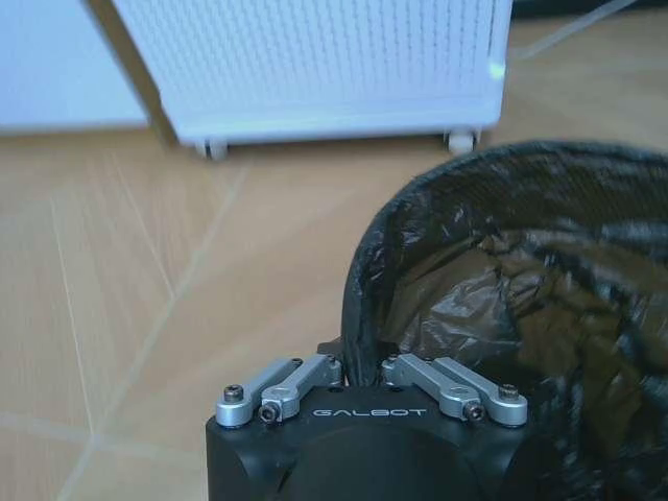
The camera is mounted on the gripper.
how far behind point 201,416, depth-wise, is point 140,267 in mm?
~171 mm
Compute the depth of point 314,117 in camera coordinates. Use mm.
~666 mm
How far is point 114,231 away from point 140,267 in mm?
~119 mm
What depth would a depth sensor at the camera report for point 167,350 in mm?
~511 mm
Need to know the nearer one: point 49,47 or point 70,327.
point 70,327
